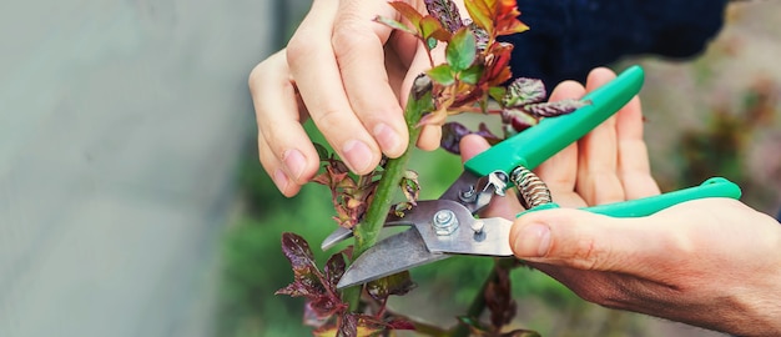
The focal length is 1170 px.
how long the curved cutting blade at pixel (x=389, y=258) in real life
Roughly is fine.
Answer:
I'd say 5 centimetres.
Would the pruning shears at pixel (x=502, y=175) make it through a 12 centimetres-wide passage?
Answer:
Yes.
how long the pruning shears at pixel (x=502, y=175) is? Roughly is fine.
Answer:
Roughly 19 centimetres.
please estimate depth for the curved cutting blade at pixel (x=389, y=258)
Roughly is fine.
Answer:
Approximately 55 centimetres.
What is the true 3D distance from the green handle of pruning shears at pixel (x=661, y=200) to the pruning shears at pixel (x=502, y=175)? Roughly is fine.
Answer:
About 8 centimetres apart.
